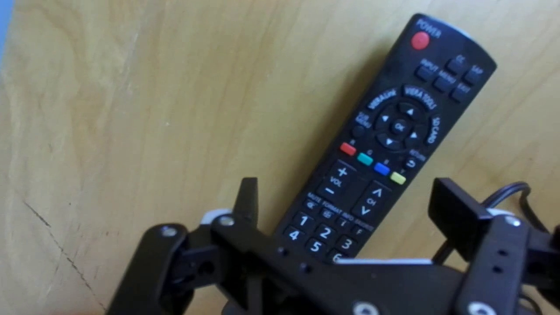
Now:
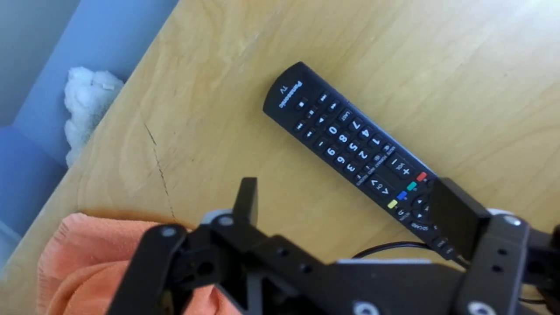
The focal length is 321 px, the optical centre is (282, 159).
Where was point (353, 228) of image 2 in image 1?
hidden
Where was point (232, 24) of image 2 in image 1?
[96, 30]
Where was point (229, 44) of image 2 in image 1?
[100, 59]
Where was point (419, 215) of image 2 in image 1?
hidden
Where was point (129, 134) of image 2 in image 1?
[9, 221]
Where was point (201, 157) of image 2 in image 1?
[117, 226]
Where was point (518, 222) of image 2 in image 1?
on the gripper
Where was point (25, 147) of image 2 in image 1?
out of view
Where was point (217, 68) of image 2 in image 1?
[97, 99]
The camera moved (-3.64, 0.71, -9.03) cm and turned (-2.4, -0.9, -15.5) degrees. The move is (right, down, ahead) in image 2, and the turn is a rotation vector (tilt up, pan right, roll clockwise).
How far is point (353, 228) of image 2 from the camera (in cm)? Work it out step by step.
In image 1: hidden, so can't triangulate
Depth ≈ 31.2 cm
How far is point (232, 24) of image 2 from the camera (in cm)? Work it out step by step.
In image 1: (96, 30)
Lens distortion: small
With the camera's turn undone = (96, 30) rotated by (2.4, 0.9, 15.5) degrees = (142, -30)
Parallax in x = 142 - 232 = -90 px
Pixels from centre = 142 - 282 = -140 px
Depth = (focal length * move right - pixels from centre * move ahead) / parallax = (321 * (-3.64) - (-140) * (-9.03)) / (-90) = (-1168.44 - 1264.2) / (-90) = -2432.64 / (-90) = 27.0 cm
